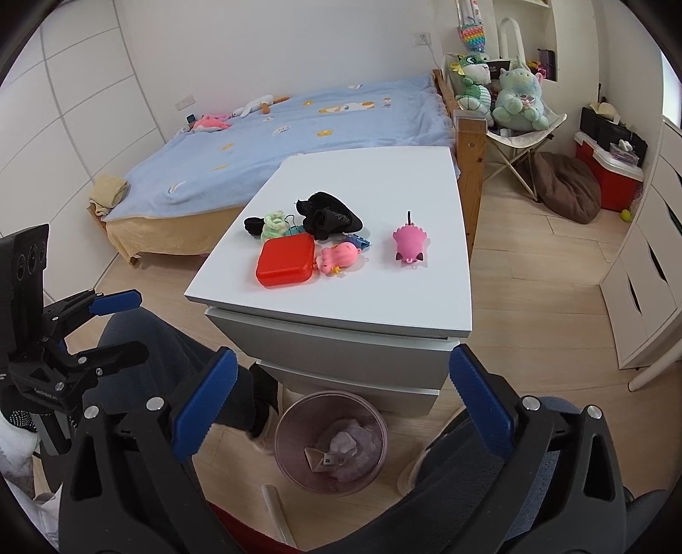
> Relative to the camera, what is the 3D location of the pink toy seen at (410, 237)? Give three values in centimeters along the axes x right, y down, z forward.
(7.3, -4.1, 26.7)
